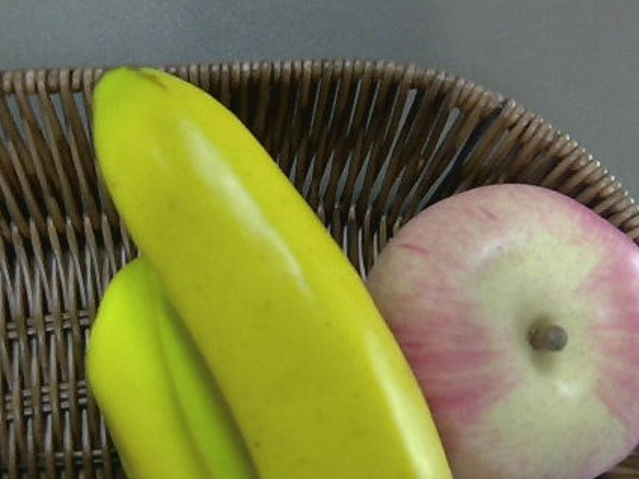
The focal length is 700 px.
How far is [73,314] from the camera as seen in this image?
0.734ft

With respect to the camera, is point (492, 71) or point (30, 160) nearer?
point (30, 160)

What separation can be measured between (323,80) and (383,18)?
6.6cm

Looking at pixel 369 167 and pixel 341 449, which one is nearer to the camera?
pixel 341 449

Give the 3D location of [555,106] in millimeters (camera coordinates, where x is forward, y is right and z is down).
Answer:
(273, 90, -51)

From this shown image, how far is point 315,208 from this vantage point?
0.244 meters

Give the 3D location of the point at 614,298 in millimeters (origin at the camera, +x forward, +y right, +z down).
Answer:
(176, 73, 15)

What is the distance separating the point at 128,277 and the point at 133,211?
34 mm

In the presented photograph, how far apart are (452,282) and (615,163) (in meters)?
0.135

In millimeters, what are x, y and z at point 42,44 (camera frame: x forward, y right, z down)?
(245, -98, -69)

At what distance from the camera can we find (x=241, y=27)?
0.847 ft

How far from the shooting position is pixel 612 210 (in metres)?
0.228

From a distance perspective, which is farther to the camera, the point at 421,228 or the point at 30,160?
the point at 30,160

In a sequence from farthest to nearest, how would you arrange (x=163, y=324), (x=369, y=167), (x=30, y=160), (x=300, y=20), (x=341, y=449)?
(x=300, y=20) → (x=369, y=167) → (x=30, y=160) → (x=163, y=324) → (x=341, y=449)

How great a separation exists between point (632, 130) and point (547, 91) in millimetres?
37

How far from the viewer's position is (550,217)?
0.592ft

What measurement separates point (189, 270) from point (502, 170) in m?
0.128

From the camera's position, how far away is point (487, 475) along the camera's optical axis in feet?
0.566

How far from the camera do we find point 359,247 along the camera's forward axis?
0.247m

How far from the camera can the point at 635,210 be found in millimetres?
225

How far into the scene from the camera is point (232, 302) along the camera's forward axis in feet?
0.484

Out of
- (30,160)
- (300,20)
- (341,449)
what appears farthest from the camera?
(300,20)

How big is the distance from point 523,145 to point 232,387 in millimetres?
132
